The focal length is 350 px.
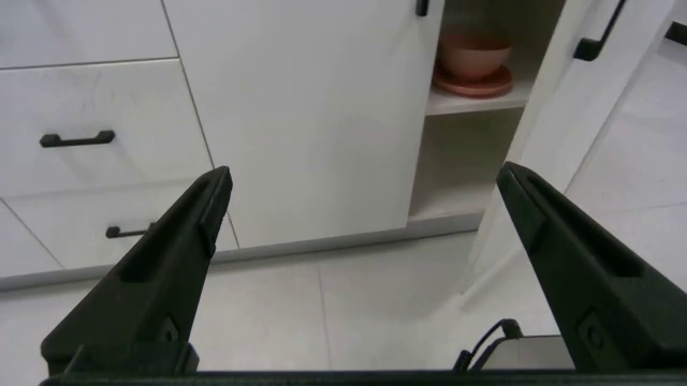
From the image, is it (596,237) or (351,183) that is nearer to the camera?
(596,237)

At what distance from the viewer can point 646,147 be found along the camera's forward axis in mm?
1261

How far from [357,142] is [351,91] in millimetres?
98

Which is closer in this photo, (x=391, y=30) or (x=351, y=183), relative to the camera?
(x=391, y=30)

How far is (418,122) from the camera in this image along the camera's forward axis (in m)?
0.64

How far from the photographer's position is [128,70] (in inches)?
19.41

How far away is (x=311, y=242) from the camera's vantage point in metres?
0.85

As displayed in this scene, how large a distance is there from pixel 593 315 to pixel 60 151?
0.71 meters

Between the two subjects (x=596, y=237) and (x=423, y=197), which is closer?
(x=596, y=237)

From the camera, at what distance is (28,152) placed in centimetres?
55.7

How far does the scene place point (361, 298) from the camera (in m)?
0.79

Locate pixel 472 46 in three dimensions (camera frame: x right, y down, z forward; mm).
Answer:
(266, -317, 729)

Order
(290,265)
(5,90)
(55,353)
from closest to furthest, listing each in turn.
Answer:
(55,353) → (5,90) → (290,265)

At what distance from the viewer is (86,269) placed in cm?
78.7

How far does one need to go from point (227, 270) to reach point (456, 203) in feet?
1.89

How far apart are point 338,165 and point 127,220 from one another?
1.376ft

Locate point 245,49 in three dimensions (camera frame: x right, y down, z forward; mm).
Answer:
(-143, -214, 503)

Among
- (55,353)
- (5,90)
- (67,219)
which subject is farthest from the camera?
(67,219)

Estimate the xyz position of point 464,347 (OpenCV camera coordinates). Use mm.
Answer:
(243, 305, 715)

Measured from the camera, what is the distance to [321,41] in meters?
0.52

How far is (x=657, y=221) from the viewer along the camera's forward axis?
994 mm

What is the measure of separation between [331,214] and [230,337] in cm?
32.8

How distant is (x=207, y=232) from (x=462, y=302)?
780 millimetres
